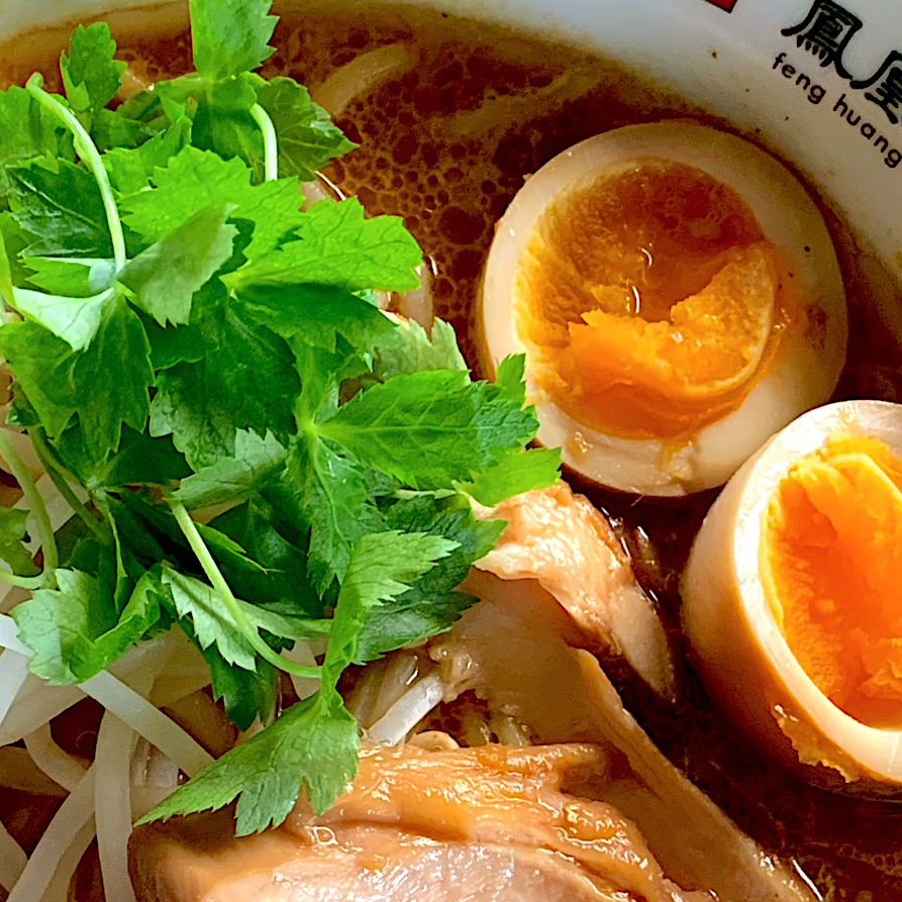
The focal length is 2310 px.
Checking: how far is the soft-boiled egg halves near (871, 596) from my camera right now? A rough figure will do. About 27 cm.
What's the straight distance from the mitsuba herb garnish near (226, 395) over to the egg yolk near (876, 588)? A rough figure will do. About 8 cm.
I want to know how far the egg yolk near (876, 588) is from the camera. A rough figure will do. About 27 cm.
